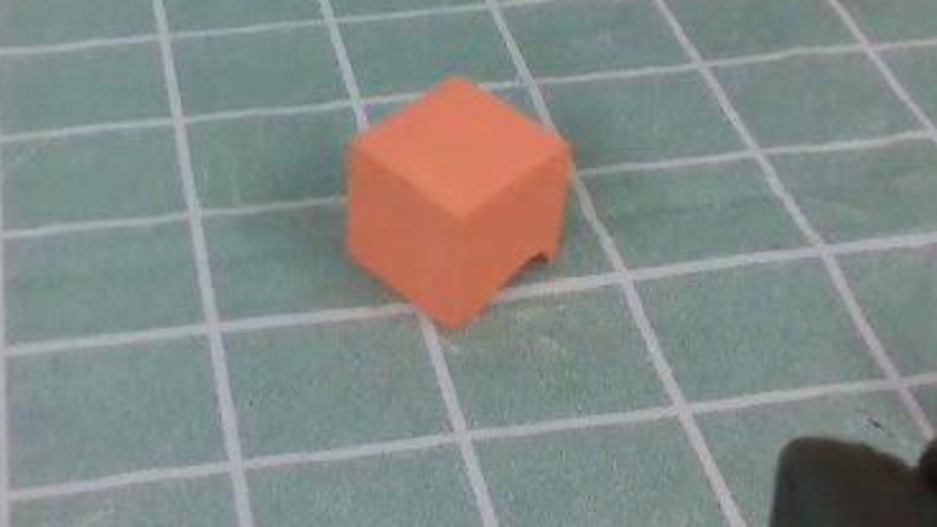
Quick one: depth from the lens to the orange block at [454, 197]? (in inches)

Approximately 13.0 inches.

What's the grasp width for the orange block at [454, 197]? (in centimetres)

About 5.1 centimetres, judging by the image.

